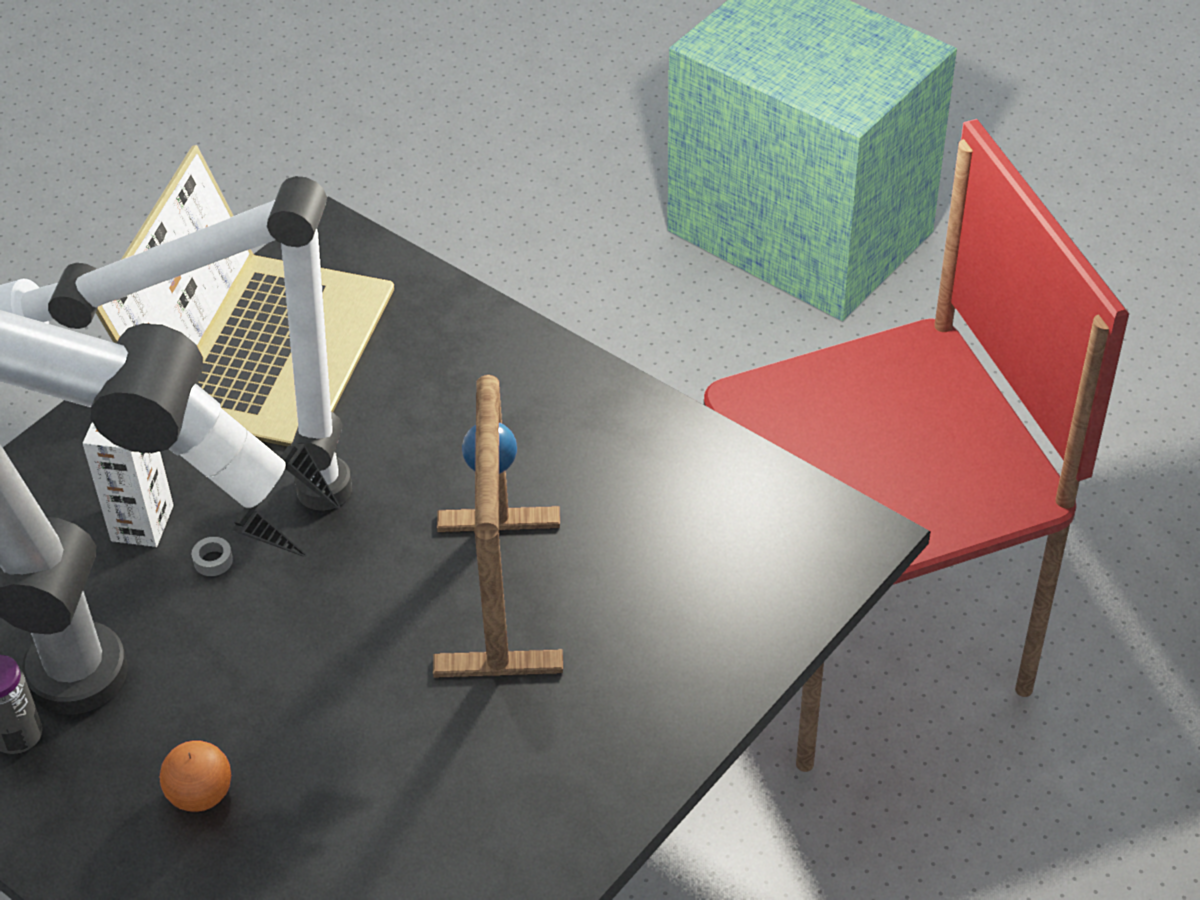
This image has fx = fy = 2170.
the box at (129, 490) depth value	2.75 metres
pixel (304, 277) depth value	2.57 metres
pixel (865, 16) depth value	3.88 metres
pixel (785, 211) depth value	3.91 metres
pixel (875, 220) depth value	3.89 metres
